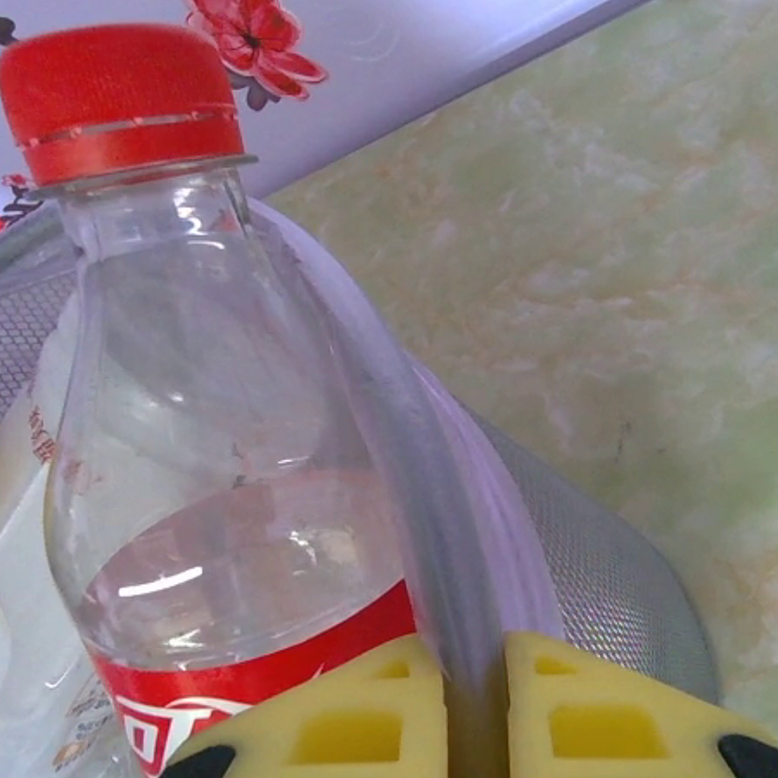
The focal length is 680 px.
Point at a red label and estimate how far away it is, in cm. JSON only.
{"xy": [165, 707], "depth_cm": 9.8}
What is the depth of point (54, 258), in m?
0.184
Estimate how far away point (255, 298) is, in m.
0.102
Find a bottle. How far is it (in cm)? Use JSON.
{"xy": [222, 521], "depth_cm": 9.8}
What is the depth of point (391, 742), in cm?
6.8
